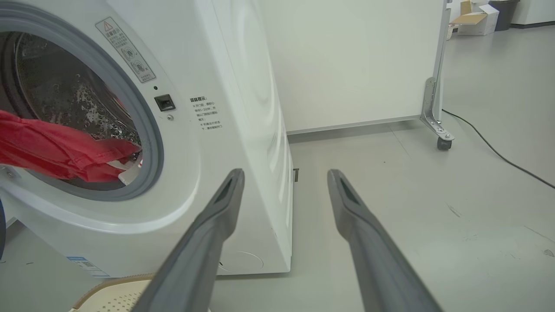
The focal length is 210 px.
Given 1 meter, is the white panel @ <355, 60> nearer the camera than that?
yes
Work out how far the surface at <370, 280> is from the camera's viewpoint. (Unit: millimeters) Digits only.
61
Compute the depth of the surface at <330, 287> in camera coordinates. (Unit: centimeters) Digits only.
46.9
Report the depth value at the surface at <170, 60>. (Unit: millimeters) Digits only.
232
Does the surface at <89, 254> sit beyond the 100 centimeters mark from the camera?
no
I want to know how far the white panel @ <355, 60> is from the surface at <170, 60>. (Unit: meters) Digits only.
0.723
